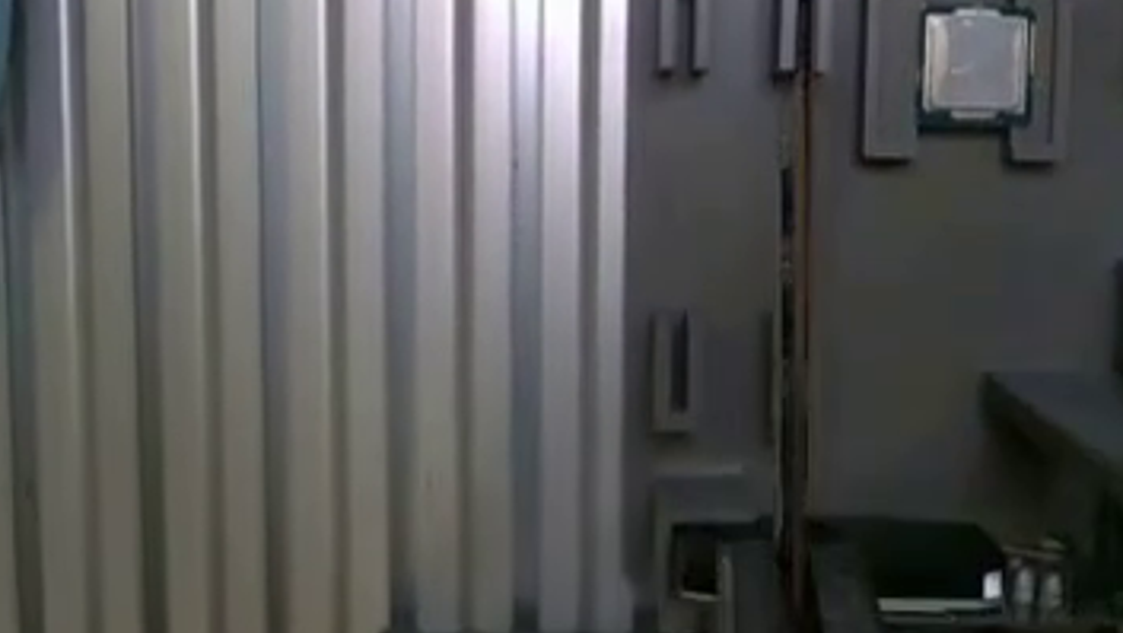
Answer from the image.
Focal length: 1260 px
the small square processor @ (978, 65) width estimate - 3.4cm
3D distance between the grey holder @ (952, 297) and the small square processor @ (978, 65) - 7.4cm
